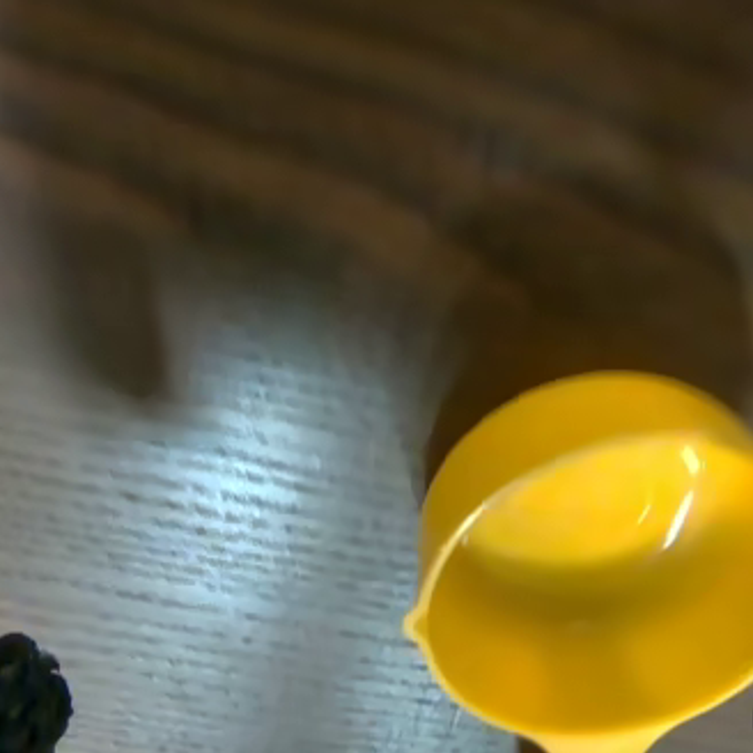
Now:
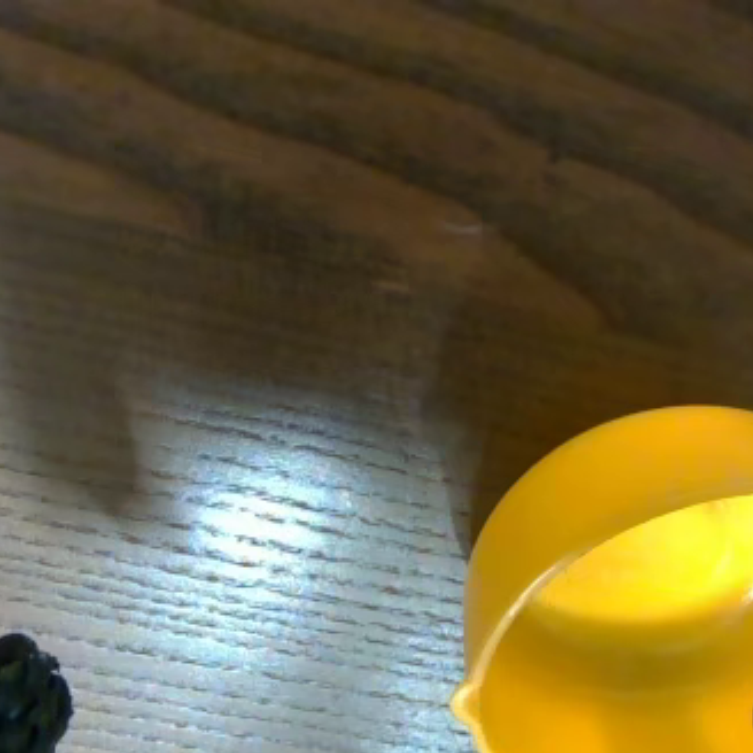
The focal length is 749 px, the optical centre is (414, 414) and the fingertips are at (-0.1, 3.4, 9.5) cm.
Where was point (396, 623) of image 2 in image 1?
[361, 570]
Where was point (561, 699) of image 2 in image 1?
[500, 630]
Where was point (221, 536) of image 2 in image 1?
[208, 493]
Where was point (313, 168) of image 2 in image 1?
[283, 177]
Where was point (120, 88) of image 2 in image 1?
[115, 103]
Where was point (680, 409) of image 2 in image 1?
[601, 375]
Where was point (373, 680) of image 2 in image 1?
[343, 621]
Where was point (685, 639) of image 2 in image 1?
[611, 578]
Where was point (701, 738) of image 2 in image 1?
[628, 666]
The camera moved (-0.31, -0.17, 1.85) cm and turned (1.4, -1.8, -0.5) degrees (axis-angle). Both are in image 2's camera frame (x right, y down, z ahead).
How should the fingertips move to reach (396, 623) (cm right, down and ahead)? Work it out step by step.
Match in image 1: (361, 570)
Lens distortion: small
Corrected for the turn = (361, 570) rotated by (-1.4, 1.8, 0.5) degrees = (383, 589)
Disparity in y = 589 - 623 = -34 px
Pixels from centre = 589 - 414 = 175 px
Depth = (focal length * move down - pixels from centre * move ahead) / disparity = (749 * (-0.17) - 175 * 1.85) / (-34) = (-127.33 - 323.75) / (-34) = -451.08 / (-34) = 13.3 cm
Right of the camera = (x - centre x) * depth / focal length = (396 - 414) * 13.3 / 749 = -0.3 cm
Down from the camera = (y - centre y) * depth / focal length = (623 - 414) * 13.3 / 749 = 3.7 cm
From the fingertips = (right, down, depth) - fingertips = (-0.3, 3.7, 13.3) - (-0.1, 3.4, 9.5) = (-0.2, 0.3, 3.8) cm
Would the fingertips close on that exact spot? no
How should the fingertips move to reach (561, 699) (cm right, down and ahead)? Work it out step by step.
Match in image 1: (500, 630)
Lens distortion: small
Corrected for the turn = (500, 630) rotated by (-1.4, 1.8, 0.5) degrees = (523, 652)
Disparity in y = 652 - 699 = -47 px
Pixels from centre = 652 - 414 = 238 px
Depth = (focal length * move down - pixels from centre * move ahead) / disparity = (749 * (-0.17) - 238 * 1.85) / (-47) = (-127.33 - 440.3) / (-47) = -567.63 / (-47) = 12.1 cm
Right of the camera = (x - centre x) * depth / focal length = (561 - 414) * 12.1 / 749 = 2.4 cm
Down from the camera = (y - centre y) * depth / focal length = (699 - 414) * 12.1 / 749 = 4.6 cm
From the fingertips = (right, down, depth) - fingertips = (2.4, 4.6, 12.1) - (-0.1, 3.4, 9.5) = (2.5, 1.2, 2.6) cm
Would the fingertips close on that exact spot? no
